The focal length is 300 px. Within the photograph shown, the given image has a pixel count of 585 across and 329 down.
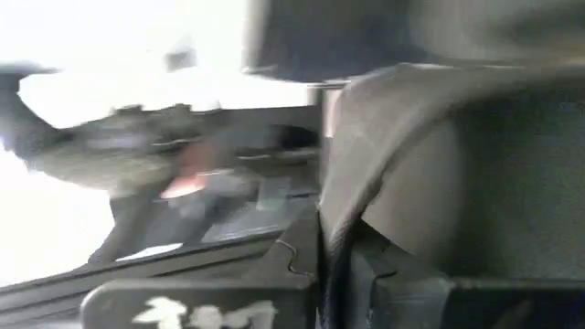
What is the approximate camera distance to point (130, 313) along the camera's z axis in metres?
0.035

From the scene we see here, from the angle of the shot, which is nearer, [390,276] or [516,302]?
[516,302]

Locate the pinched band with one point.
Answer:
(402, 137)

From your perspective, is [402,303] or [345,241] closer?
[402,303]

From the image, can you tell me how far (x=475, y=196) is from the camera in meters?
0.119

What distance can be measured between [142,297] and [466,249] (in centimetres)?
12.8

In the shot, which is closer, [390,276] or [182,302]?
[182,302]

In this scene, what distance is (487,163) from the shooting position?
0.114m

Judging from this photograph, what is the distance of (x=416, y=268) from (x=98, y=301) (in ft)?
0.183

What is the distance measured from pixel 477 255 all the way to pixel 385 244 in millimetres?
73

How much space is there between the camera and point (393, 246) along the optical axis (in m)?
0.071

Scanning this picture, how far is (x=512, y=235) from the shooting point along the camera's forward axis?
111mm

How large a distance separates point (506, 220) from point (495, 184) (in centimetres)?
1.4

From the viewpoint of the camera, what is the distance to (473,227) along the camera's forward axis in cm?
12.1

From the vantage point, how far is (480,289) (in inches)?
1.34

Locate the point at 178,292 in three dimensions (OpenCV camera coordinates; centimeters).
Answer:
(-1.3, 1.5, 3.4)

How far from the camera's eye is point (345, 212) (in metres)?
0.080

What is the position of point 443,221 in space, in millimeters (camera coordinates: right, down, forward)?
(65, 24, 128)
